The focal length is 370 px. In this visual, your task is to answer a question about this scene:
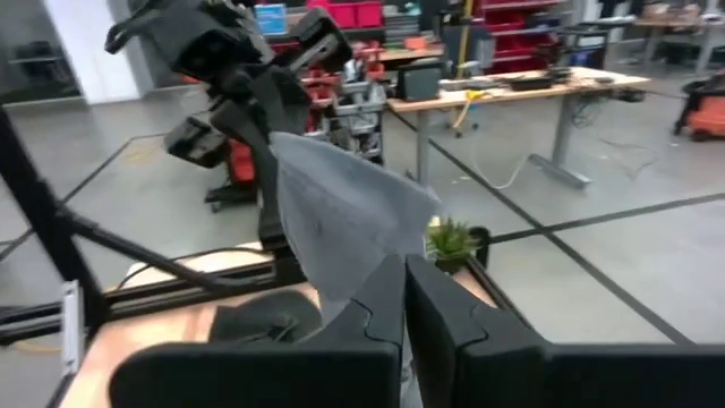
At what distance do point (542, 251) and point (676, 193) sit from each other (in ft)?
4.704

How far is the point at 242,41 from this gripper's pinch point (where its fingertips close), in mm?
272

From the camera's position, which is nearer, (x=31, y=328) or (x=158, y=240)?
(x=31, y=328)

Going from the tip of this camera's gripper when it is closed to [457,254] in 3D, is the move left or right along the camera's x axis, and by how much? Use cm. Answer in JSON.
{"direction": "right", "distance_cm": 17.1}

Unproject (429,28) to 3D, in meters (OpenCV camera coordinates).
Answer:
(1.005, -2.718, 5.548)

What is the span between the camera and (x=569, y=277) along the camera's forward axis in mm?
2047

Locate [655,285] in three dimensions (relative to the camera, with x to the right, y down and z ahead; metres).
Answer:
(1.565, 0.420, 1.937)

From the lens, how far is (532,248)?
2.301 metres

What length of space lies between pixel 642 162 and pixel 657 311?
6.773 feet

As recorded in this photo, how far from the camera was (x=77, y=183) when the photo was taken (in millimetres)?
3520

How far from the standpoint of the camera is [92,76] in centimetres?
535.8

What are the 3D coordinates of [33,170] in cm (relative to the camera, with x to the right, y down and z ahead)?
(-51.4, -5.6, 56.0)

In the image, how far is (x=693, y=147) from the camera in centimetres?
346.2

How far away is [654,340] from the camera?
163.5 cm

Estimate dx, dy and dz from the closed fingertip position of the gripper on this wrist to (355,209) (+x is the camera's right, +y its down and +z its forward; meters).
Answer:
(-0.014, -0.018, 0.039)

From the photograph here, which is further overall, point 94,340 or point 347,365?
point 94,340

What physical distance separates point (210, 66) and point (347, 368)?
32.1cm

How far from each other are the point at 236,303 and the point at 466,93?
2.264m

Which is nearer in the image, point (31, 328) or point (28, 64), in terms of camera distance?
point (31, 328)

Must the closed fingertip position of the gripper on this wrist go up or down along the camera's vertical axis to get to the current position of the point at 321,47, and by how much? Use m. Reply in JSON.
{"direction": "up", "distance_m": 0.154}

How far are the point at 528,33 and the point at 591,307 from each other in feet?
16.178

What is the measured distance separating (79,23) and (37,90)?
4.245 feet

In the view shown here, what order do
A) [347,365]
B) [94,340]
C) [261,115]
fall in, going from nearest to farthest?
[347,365]
[261,115]
[94,340]

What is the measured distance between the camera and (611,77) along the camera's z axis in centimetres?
275.1

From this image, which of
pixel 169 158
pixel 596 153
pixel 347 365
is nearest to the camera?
pixel 347 365

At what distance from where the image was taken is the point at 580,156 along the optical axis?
11.411 ft

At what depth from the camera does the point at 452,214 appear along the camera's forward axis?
2.721 meters
